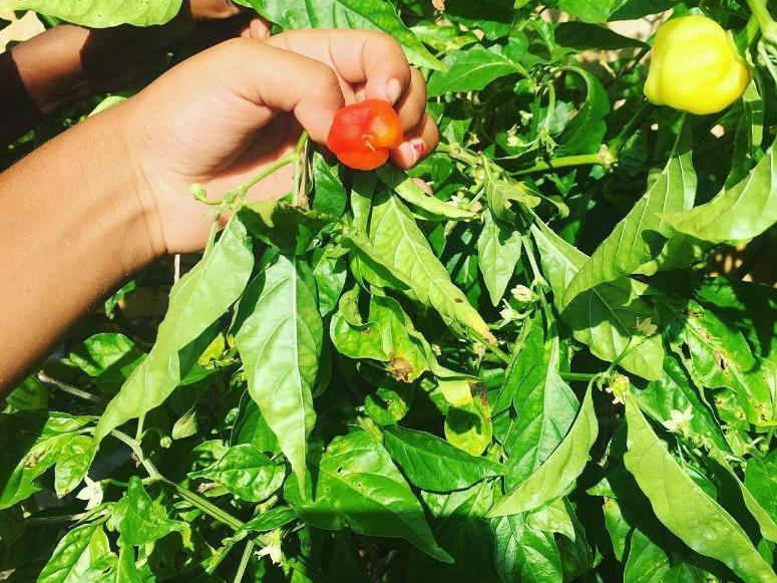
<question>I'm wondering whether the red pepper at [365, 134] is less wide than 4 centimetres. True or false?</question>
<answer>true</answer>
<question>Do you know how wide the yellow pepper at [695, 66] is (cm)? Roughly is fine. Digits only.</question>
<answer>3</answer>
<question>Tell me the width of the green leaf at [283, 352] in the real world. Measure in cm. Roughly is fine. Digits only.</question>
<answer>3</answer>
